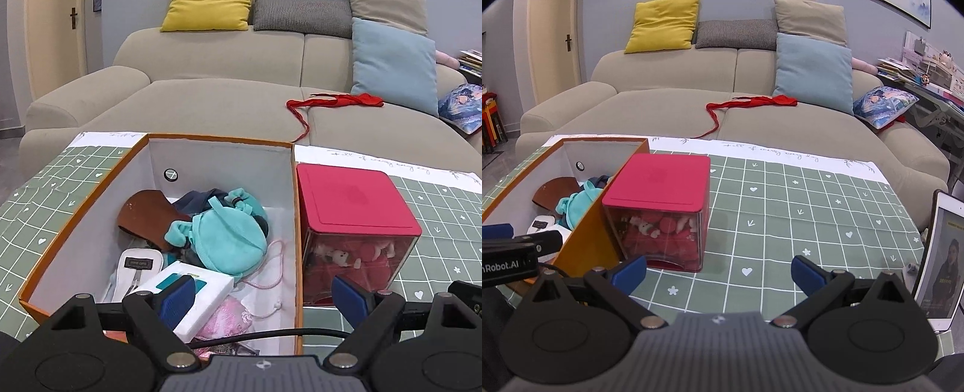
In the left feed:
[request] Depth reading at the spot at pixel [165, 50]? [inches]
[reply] 46.9 in
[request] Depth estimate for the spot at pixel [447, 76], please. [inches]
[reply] 40.3 in
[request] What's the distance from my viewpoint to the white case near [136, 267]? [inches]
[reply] 10.9 in
